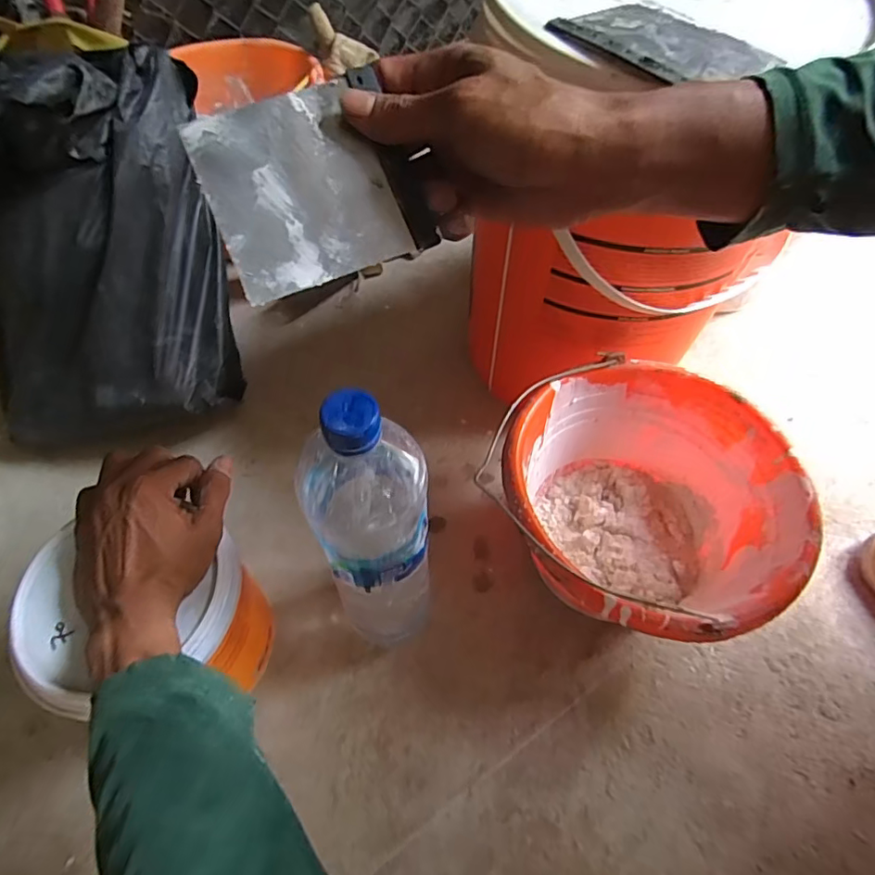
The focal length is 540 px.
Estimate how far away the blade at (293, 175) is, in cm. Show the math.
Endpoints: (216, 226), (418, 155)
Physical size ≈ 11.0 cm
Size in pixels = √((418 - 216)² + (226 - 155)²) = 214 px
Depth = focal length · physical size / size in pixels = 540 · 11.0 / 214 = 27.8 cm
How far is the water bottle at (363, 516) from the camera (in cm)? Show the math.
Endpoints: (361, 390), (370, 639)
Physical size ≈ 18.8 cm
Size in pixels = √((370 - 361)² + (639 - 390)²) = 249 px
Depth = focal length · physical size / size in pixels = 540 · 18.8 / 249 = 40.8 cm
